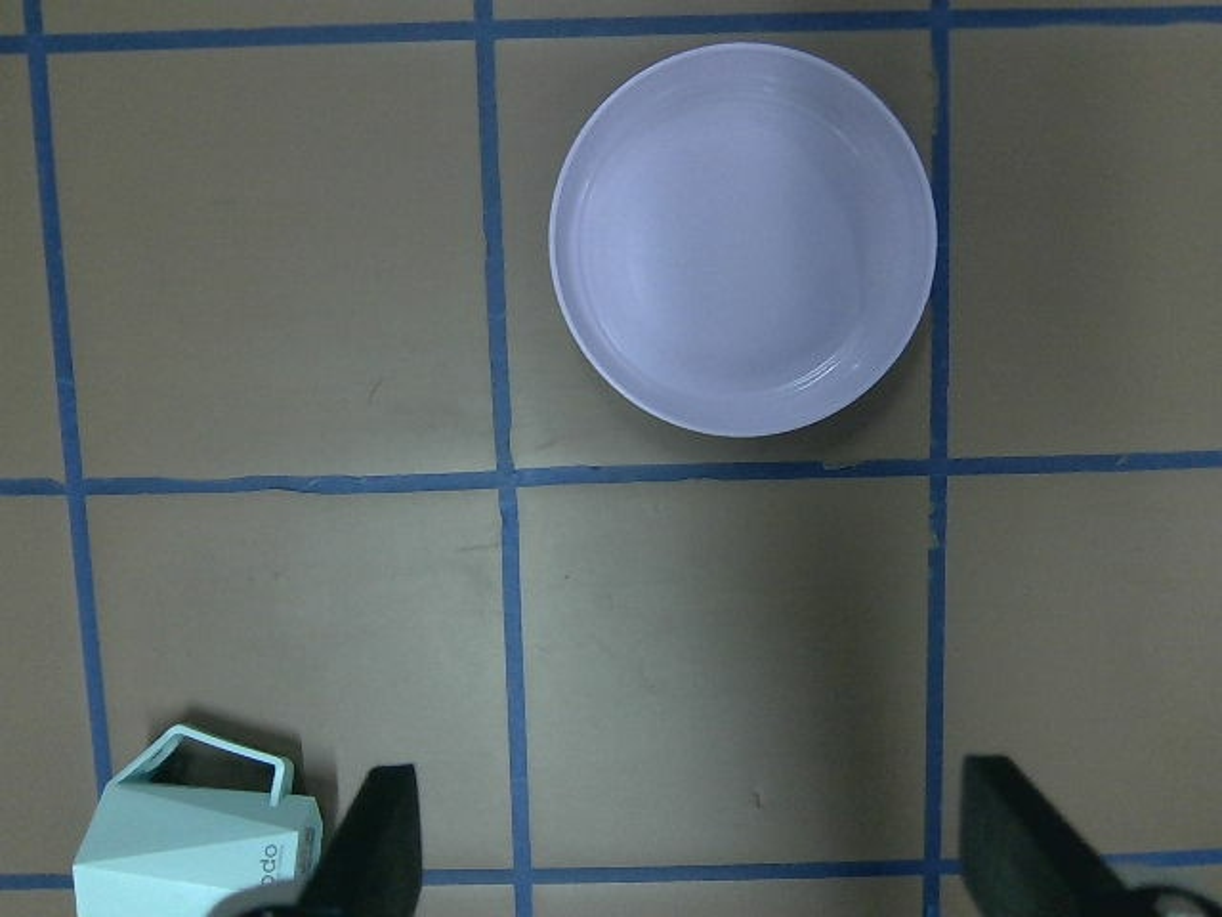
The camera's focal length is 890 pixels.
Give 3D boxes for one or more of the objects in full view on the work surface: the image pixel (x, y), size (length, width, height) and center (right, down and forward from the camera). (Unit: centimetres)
white plate: [743, 235], [19.6, 19.6, 2.0], [7.0, -11.4, 47.5] cm

